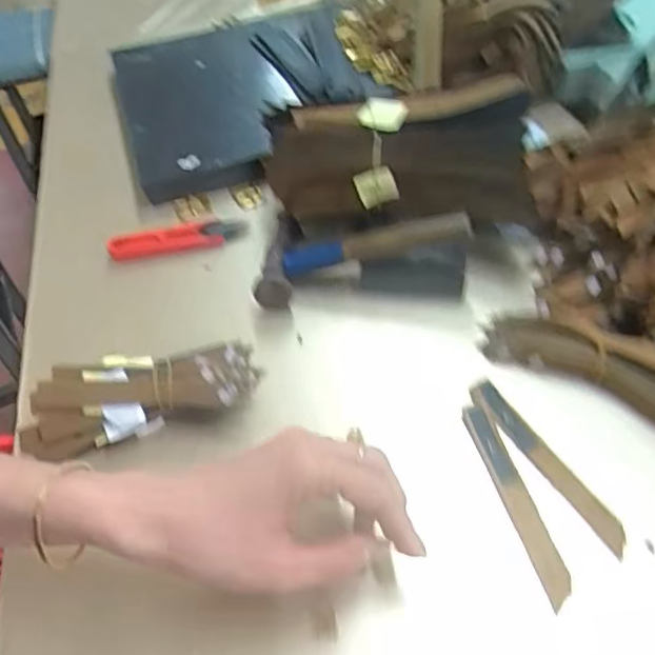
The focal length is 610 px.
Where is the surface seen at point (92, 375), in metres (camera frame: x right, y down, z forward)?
(-0.149, 0.030, 0.388)

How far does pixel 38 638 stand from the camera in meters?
0.319

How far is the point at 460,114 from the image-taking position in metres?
0.465

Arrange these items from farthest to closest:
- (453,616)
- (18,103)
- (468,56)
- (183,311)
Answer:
(18,103), (468,56), (183,311), (453,616)

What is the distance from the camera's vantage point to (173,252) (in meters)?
0.520

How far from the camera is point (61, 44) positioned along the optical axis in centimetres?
77.4

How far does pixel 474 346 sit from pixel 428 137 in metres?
0.173

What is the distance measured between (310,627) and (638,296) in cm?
28.2

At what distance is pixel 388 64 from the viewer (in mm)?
628

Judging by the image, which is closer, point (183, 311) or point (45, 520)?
point (45, 520)

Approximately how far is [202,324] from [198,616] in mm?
247

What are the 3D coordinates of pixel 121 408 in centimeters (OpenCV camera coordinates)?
(-13.0, 5.1, 38.6)

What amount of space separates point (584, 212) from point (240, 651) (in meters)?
0.357

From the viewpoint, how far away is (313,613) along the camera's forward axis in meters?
0.321

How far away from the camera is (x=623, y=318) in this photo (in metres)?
0.400

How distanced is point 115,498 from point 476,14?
528 millimetres

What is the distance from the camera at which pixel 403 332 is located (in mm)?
440

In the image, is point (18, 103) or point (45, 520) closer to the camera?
point (45, 520)

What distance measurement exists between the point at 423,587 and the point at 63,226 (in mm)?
407

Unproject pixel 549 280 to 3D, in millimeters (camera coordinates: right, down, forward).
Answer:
(165, -35, 456)

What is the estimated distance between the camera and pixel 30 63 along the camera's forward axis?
4.219ft

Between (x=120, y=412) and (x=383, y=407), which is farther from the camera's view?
(x=383, y=407)

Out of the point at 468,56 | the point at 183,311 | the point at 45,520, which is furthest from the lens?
the point at 468,56
